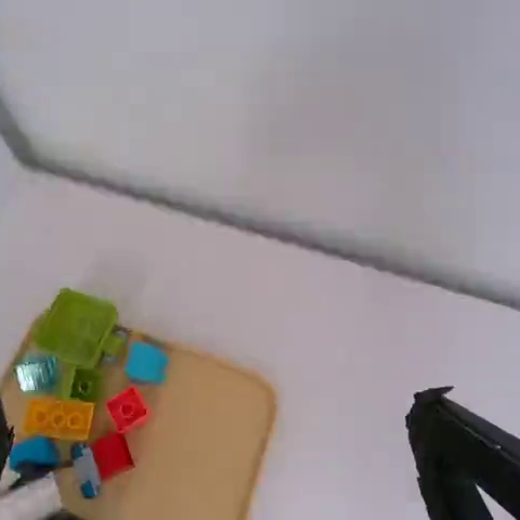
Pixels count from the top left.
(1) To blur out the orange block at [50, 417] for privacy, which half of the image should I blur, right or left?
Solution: left
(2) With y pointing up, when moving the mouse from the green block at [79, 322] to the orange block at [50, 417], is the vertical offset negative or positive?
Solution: negative
